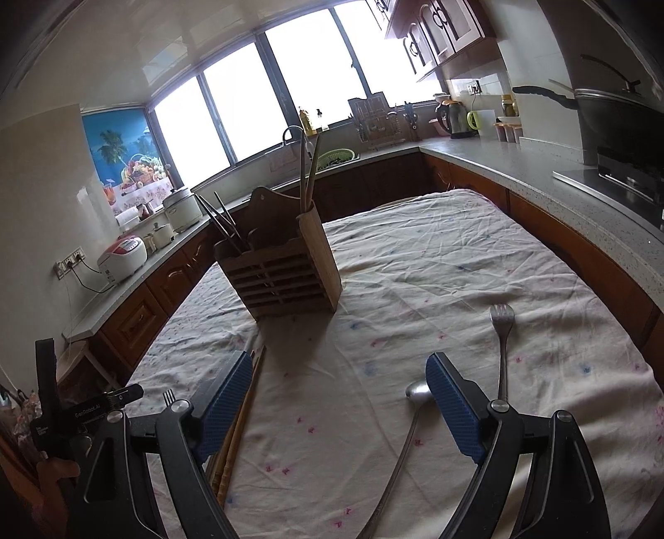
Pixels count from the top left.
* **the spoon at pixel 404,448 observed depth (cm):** 16.8
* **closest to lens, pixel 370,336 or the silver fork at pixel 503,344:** silver fork at pixel 503,344
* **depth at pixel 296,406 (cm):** 23.9
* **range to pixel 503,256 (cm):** 31.2
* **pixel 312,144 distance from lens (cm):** 168.9
